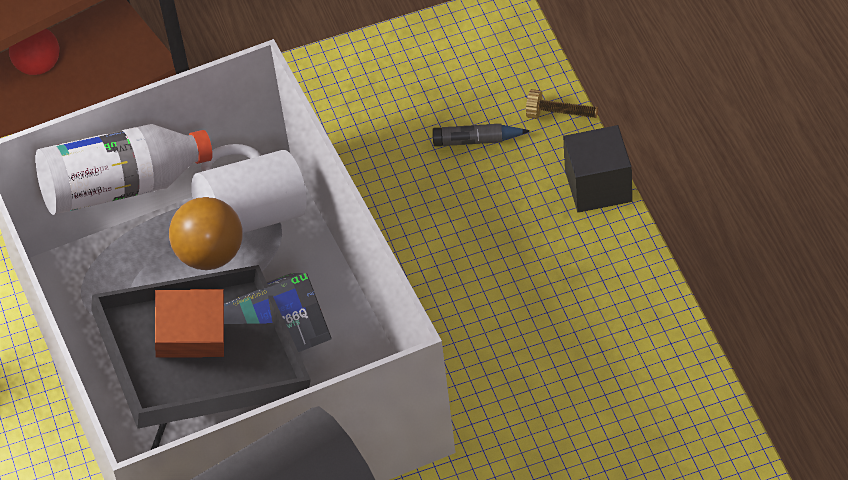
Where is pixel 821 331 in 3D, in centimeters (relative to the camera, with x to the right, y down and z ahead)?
(52.5, 12.1, 342.3)

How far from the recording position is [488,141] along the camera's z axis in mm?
2573

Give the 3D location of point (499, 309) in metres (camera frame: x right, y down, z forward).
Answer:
(0.071, 0.066, 2.450)

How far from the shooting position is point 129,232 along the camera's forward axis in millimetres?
2513

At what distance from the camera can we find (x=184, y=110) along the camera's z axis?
2473 mm

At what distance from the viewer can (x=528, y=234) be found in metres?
2.50

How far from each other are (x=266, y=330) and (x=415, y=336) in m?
0.14

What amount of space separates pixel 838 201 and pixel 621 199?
3.650 ft

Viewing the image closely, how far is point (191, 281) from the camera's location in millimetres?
2336

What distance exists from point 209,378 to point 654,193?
1.42 m

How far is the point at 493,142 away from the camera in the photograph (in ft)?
8.45

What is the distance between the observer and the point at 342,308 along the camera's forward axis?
2462mm

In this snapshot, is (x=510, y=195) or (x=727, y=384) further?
(x=510, y=195)

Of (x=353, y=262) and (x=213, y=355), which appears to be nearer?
(x=213, y=355)

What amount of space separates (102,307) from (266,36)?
5.149 ft

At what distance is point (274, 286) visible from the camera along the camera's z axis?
2.34 metres

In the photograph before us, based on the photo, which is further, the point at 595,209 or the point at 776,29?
the point at 776,29
